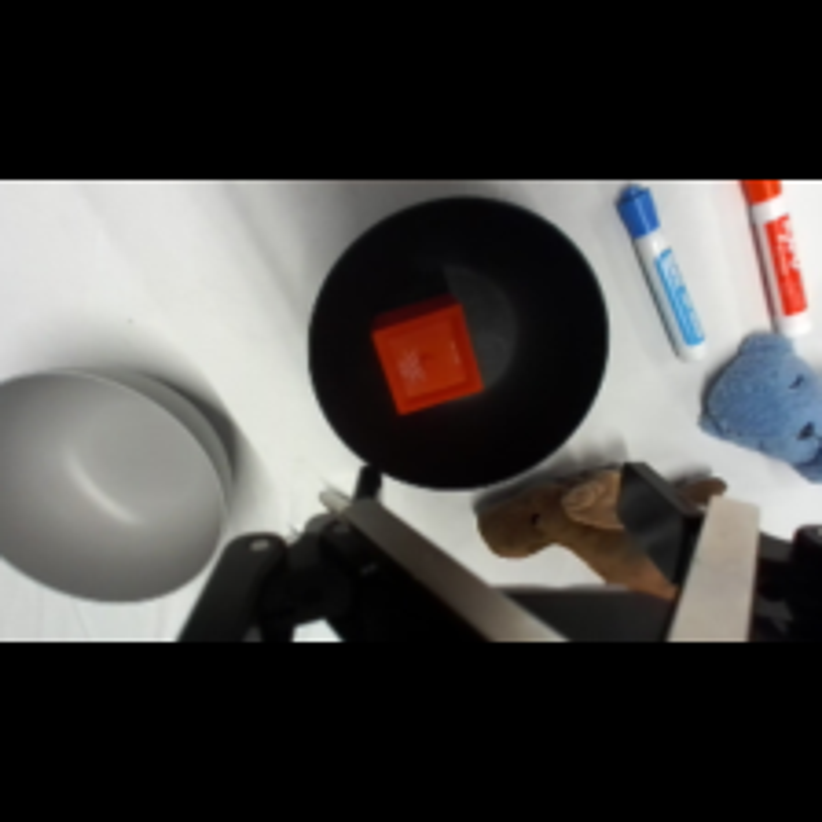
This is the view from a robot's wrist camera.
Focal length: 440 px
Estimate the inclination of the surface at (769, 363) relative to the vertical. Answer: 35 degrees.
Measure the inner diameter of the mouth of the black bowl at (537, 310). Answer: 16 cm.
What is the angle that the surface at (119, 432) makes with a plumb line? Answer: 88 degrees.
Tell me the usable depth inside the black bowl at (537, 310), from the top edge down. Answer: 6 cm.
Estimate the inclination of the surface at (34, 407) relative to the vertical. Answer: 27 degrees.
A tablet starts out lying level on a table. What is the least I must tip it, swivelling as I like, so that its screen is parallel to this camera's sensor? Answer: 20 degrees.
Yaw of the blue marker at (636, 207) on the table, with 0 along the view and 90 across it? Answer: 33 degrees.
